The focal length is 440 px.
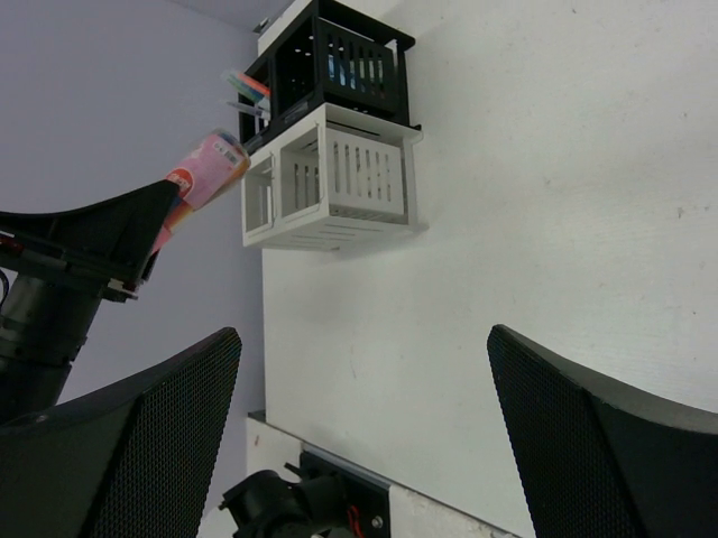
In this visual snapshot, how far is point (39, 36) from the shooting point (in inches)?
25.28

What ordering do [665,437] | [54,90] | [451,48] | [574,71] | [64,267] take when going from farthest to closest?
[54,90], [451,48], [574,71], [64,267], [665,437]

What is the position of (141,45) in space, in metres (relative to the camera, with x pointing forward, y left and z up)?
(0.729, 0.378, 0.386)

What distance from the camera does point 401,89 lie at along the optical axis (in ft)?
1.612

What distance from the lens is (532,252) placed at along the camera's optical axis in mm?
380

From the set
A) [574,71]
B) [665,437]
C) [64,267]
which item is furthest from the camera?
[574,71]

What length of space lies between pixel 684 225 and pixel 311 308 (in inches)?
18.79

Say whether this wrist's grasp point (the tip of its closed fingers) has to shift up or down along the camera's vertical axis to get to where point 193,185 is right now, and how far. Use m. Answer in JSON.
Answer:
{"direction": "up", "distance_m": 0.090}

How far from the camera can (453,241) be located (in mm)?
448

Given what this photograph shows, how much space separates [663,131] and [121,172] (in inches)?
28.43

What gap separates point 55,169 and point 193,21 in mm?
366

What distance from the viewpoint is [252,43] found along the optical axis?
85.9cm

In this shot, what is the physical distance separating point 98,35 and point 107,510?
83.9cm

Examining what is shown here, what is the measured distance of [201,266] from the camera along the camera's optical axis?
0.770m

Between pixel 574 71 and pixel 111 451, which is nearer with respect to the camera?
pixel 111 451

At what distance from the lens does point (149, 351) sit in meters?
0.709

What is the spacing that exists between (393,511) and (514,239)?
33.8 centimetres

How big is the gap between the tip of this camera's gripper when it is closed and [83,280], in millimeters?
243

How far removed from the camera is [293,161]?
47.1 cm

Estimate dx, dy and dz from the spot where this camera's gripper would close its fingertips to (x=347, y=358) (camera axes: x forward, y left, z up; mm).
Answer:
(437, 26, -91)

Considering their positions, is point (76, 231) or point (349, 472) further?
point (349, 472)

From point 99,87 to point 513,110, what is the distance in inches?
25.31

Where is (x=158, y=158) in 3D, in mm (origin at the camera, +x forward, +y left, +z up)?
(737, 352, 197)

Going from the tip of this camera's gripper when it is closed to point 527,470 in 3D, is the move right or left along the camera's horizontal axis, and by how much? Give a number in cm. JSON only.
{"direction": "right", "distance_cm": 4.3}

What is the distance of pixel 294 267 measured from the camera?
0.698m

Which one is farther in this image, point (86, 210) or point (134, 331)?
point (134, 331)

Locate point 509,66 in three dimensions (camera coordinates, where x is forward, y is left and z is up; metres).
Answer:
(0.398, -0.129, 0.190)
